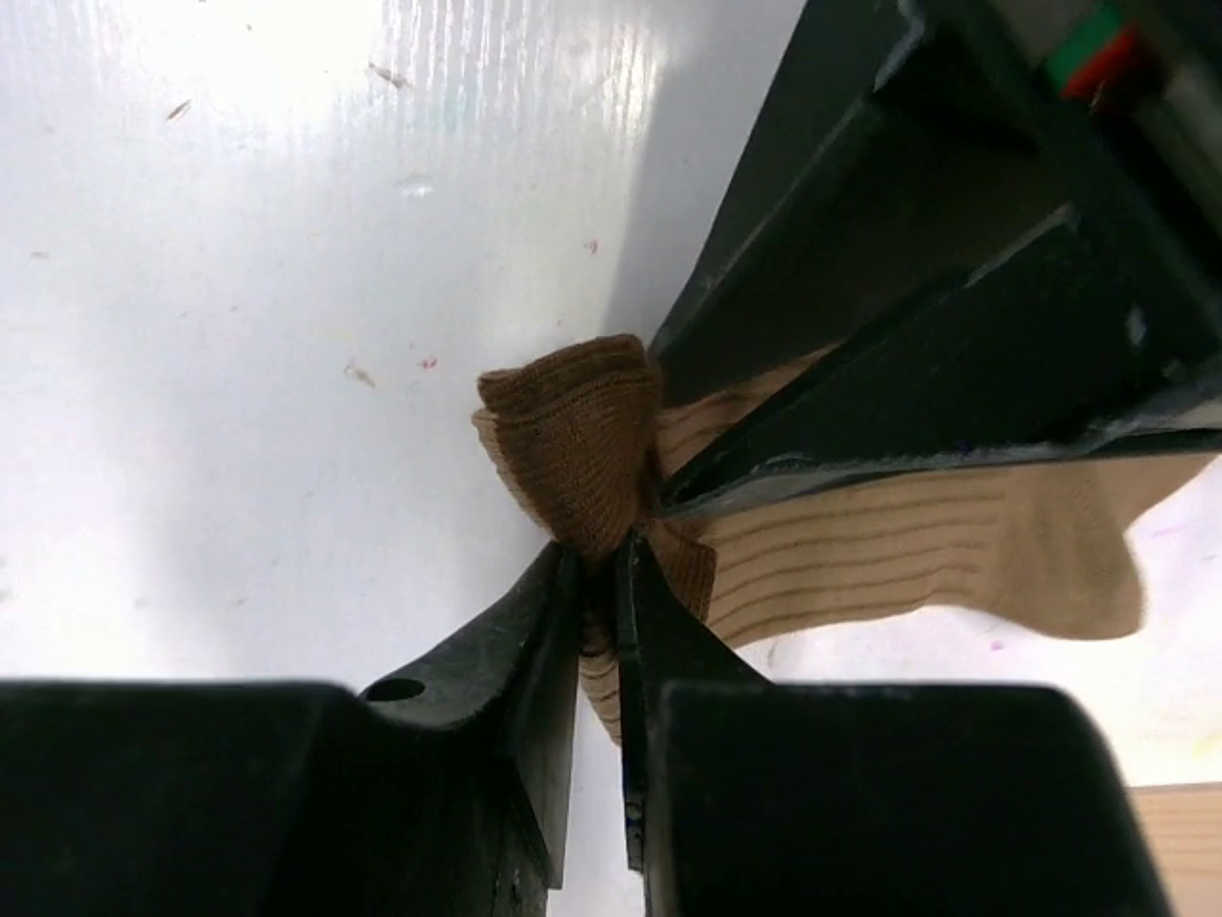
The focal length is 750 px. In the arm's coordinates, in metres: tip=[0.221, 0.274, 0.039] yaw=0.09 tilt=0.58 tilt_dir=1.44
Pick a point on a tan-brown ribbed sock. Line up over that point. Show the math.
Tan-brown ribbed sock: pixel (1020, 545)
Where the gripper would land: (599, 548)
Error right in the image ≈ 0.112 m
Error up in the image ≈ -0.020 m
Image right, in the arm's axes = (cos(yaw), sin(yaw)) = (cos(0.09), sin(0.09)) = (0.996, 0.090)
Image up, in the arm's axes = (-sin(yaw), cos(yaw)) = (-0.090, 0.996)
Move = error right * image right + error up * image up = 0.112 * (0.996, 0.090) + (-0.020) * (-0.090, 0.996) = (0.113, -0.010) m
Target = tip + move = (0.221, 0.274) + (0.113, -0.010) = (0.334, 0.264) m
Length of the move = sqrt(0.113^2 + (-0.010)^2) = 0.113 m
Lined up already (within 0.02 m)? 0.113 >= 0.02, so no
